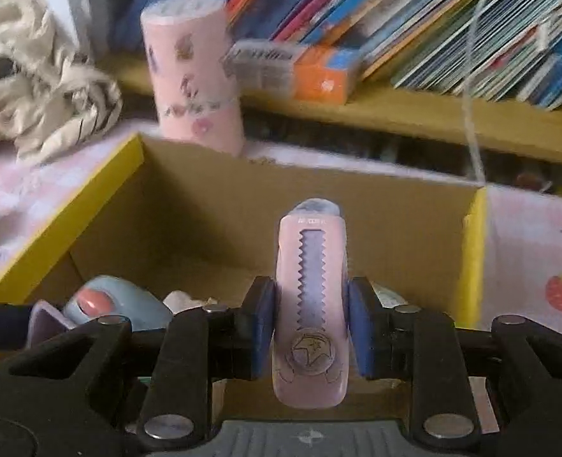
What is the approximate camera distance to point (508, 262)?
369 mm

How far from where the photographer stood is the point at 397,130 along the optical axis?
474 mm

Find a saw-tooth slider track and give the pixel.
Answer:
(311, 312)

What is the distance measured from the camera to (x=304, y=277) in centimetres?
14.2

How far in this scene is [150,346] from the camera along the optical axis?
92 millimetres

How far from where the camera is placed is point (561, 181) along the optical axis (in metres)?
0.499

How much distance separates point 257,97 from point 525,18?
0.305 m

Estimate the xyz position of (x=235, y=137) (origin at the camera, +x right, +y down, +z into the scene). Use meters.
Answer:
(-0.048, -0.093, 0.488)

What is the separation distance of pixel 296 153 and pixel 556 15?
1.033 feet

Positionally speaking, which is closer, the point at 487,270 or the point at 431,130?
the point at 487,270

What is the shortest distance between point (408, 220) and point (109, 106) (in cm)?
41.8

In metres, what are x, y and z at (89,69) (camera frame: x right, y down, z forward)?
(-0.240, -0.190, 0.532)

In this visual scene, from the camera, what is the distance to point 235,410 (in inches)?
11.57

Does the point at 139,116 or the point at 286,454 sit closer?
the point at 286,454

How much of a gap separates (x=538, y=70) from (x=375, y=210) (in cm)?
30.1

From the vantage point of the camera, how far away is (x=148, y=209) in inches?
14.21

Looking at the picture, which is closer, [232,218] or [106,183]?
[106,183]

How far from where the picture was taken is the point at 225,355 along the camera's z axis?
0.318ft
